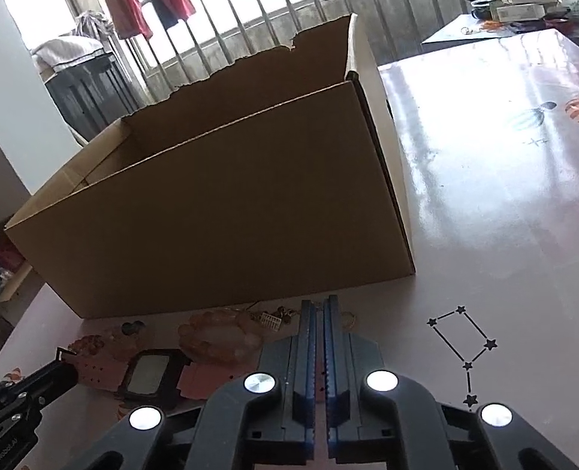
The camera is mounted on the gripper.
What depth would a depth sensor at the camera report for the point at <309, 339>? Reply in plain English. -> It's 0.102 m away.
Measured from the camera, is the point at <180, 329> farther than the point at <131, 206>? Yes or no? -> Yes.
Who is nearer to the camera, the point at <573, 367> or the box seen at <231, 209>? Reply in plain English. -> The point at <573, 367> is the nearer one.
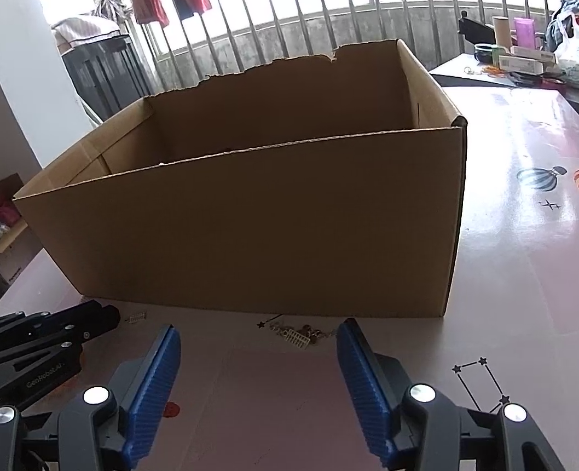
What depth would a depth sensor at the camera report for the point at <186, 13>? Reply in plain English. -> It's 1.478 m away.
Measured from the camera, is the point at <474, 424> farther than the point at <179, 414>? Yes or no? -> No.
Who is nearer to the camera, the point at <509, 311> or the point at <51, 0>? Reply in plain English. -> The point at <509, 311> is the nearer one.
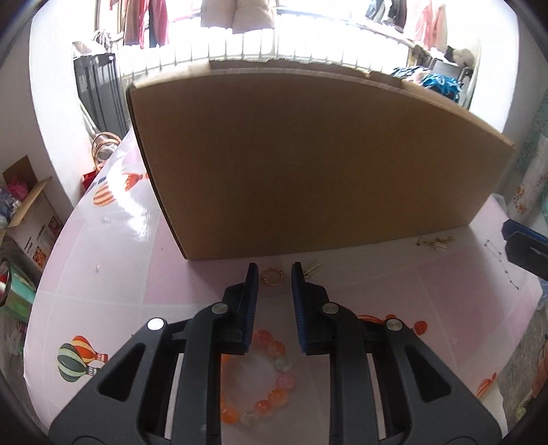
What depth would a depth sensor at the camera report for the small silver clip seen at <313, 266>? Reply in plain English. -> It's 0.138 m away.
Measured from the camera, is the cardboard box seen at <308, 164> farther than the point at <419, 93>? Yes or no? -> No.
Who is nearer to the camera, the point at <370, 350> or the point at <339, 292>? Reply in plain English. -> The point at <370, 350> is the nearer one.
